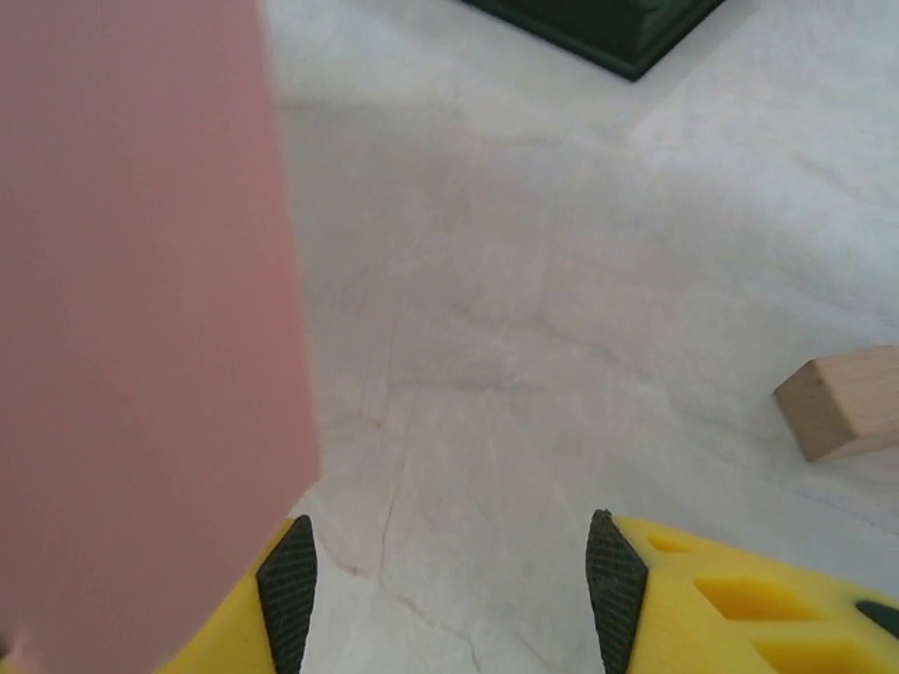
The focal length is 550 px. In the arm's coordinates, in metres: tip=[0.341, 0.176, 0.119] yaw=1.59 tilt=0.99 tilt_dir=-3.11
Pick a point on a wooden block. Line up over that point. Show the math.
Wooden block: at (843, 405)
Spot straight below the gripper: (459, 603)
Gap right in the picture ≈ 0.130 m
Gap up in the picture ≈ 0.056 m
Picture right, in the arm's axes = (cos(yaw), sin(yaw)) = (cos(1.59), sin(1.59)) = (-0.019, 1.000)
Picture up, in the arm's axes = (-sin(yaw), cos(yaw)) = (-1.000, -0.019)
Move = gap right × picture right + gap up × picture up = 0.130 × (-0.019, 1.000) + 0.056 × (-1.000, -0.019) = (-0.058, 0.129) m
Target = tip + move = (0.341, 0.176) + (-0.058, 0.129) = (0.283, 0.305) m
Distance to move = √((-0.058)² + 0.129²) = 0.141 m
Lined up before the move (within 0.02 m)? 0.141 ≥ 0.02, so no
